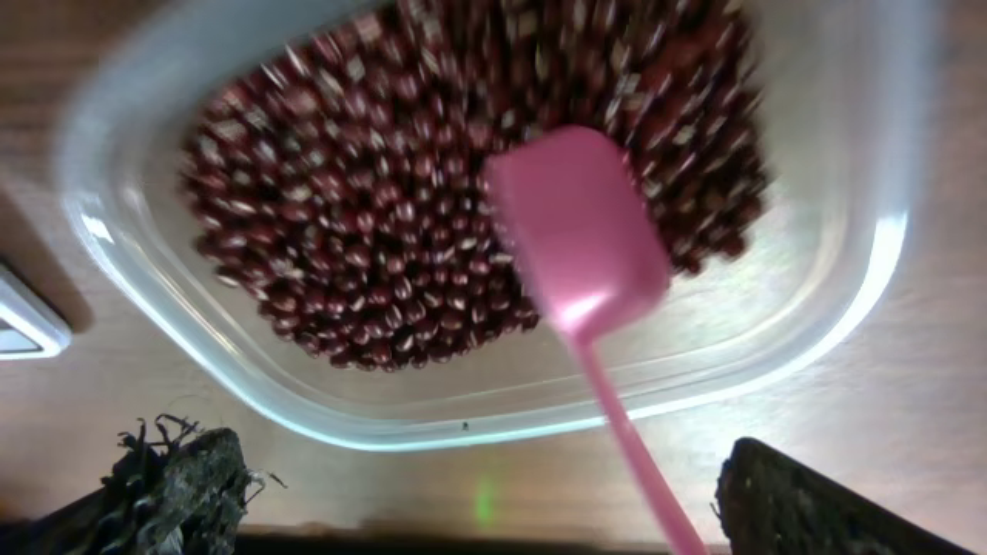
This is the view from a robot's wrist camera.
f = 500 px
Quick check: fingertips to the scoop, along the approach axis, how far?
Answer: 3.7cm
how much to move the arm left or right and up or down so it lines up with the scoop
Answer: 1.9cm to the right, then 3.4cm up
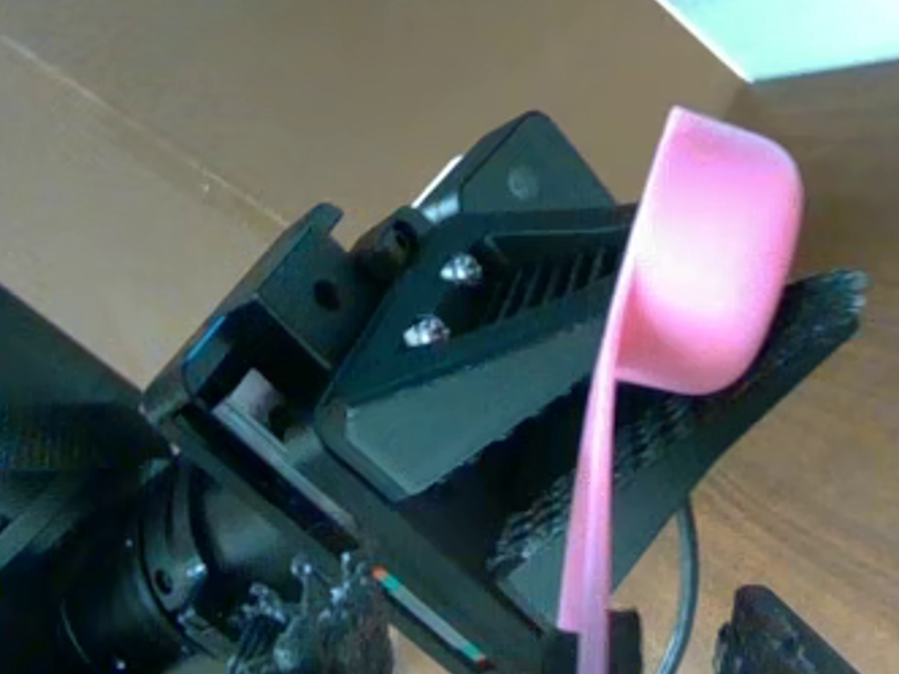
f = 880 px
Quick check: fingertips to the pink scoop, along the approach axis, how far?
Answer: 5.0cm
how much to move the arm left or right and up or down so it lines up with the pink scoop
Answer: 2.1cm to the right, then 2.2cm up
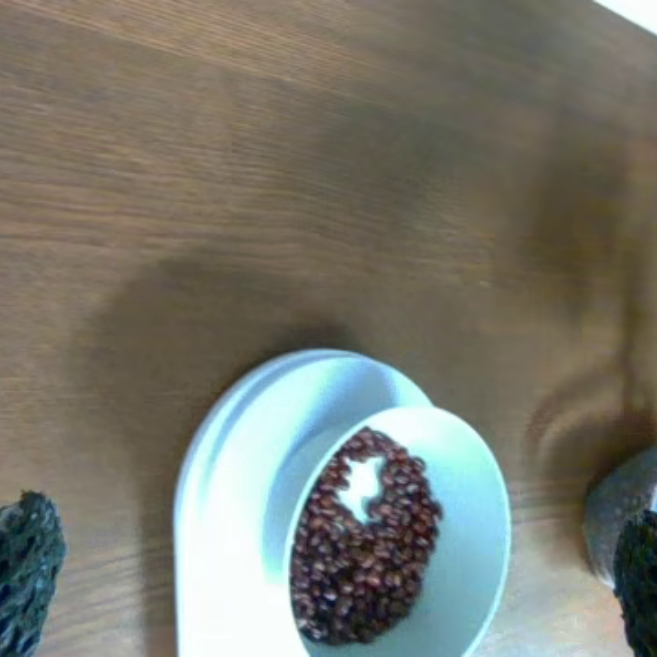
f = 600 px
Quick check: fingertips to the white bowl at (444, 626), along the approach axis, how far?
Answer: 11.1cm
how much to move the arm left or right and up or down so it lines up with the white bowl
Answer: 4.4cm to the right, then 16.7cm down
